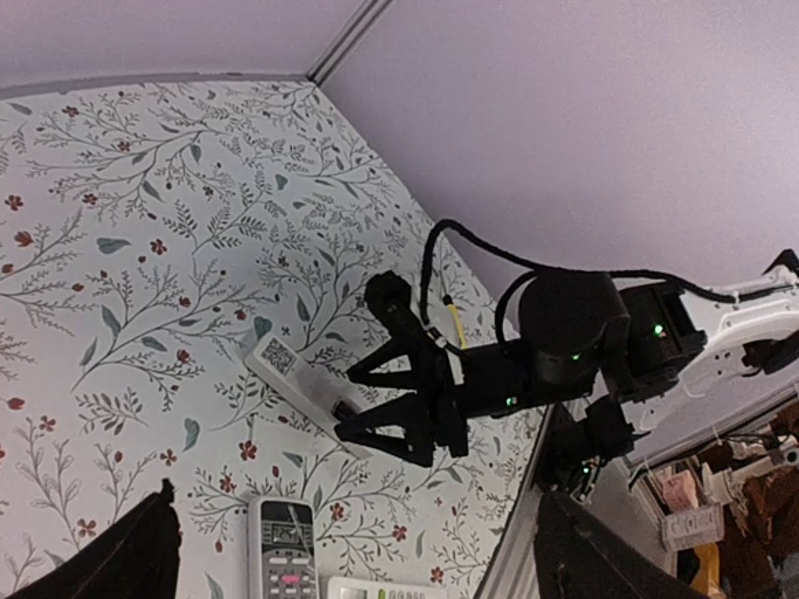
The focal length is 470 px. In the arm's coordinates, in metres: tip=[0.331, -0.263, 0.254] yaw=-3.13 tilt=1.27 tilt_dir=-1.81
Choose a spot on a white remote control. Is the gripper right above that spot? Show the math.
White remote control: pixel (283, 572)
Going straight down, the gripper lands at: (120, 569)
Error right in the picture ≈ 0.115 m
Error up in the picture ≈ 0.019 m
Picture right, in the arm's axes = (cos(yaw), sin(yaw)) = (cos(-3.13), sin(-3.13)) = (-1.000, -0.012)
Picture up, in the arm's axes = (-sin(yaw), cos(yaw)) = (0.012, -1.000)
Move = error right · picture right + error up · picture up = 0.115 · (-1.000, -0.012) + 0.019 · (0.012, -1.000) = (-0.115, -0.020) m
Target = tip + move = (0.331, -0.263) + (-0.115, -0.020) = (0.216, -0.283) m
Length of the move = √((-0.115)² + (-0.020)²) = 0.117 m
Lined up (within 0.02 m)? 0.117 ≥ 0.02, so no
